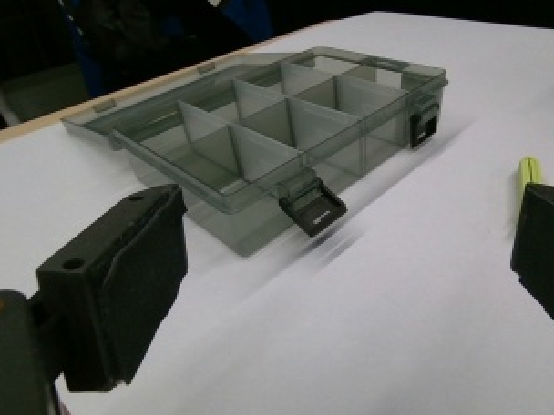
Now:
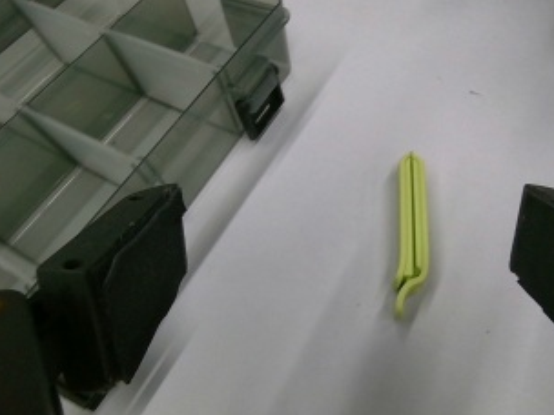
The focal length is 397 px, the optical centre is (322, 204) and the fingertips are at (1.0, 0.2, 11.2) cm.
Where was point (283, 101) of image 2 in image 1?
[434, 132]
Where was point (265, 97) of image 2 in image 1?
[429, 119]
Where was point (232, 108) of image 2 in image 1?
[407, 120]
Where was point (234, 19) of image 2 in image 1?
[406, 86]
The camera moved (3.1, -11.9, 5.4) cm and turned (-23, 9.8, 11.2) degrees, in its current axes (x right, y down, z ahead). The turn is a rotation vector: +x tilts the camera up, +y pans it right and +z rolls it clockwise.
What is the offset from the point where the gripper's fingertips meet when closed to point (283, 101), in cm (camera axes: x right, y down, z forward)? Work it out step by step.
Match in image 1: (434, 132)
Lens distortion: small
With the camera's turn undone = (434, 132) rotated by (23, -9.8, -11.2) degrees = (341, -68)
Parallax in y = -68 - 101 = -169 px
Pixels from centre = -68 - 204 = -272 px
Depth = (focal length × move down - pixels from centre × move ahead) / parallax = (397 × (-11.9) - (-272) × 5.4) / (-169) = (-4724.3 - (-1468.8)) / (-169) = -3255.5 / (-169) = 19.3 cm
Right of the camera = (x - centre x) × depth / focal length = (283 - 322) × 19.3 / 397 = -1.9 cm
Down from the camera = (y - centre y) × depth / focal length = (101 - 204) × 19.3 / 397 = -5.0 cm
From the fingertips = (right, down, depth) - fingertips = (-1.9, -5.0, 19.3) - (1.0, 0.2, 11.2) = (-2.9, -5.2, 8.1) cm
Between the fingers? no
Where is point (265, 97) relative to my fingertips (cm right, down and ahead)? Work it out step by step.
Match in image 1: (429, 119)
Lens distortion: small
With the camera's turn undone = (429, 119) rotated by (23, -9.8, -11.2) degrees = (333, -85)
Parallax in y = -85 - 97 = -182 px
Pixels from centre = -85 - 204 = -289 px
Depth = (focal length × move down - pixels from centre × move ahead) / parallax = (397 × (-11.9) - (-289) × 5.4) / (-182) = (-4724.3 - (-1560.6)) / (-182) = -3163.7 / (-182) = 17.4 cm
Right of the camera = (x - centre x) × depth / focal length = (265 - 322) × 17.4 / 397 = -2.5 cm
Down from the camera = (y - centre y) × depth / focal length = (97 - 204) × 17.4 / 397 = -4.7 cm
From the fingertips = (right, down, depth) - fingertips = (-2.5, -4.7, 17.4) - (1.0, 0.2, 11.2) = (-3.5, -4.9, 6.2) cm
Between the fingers? no
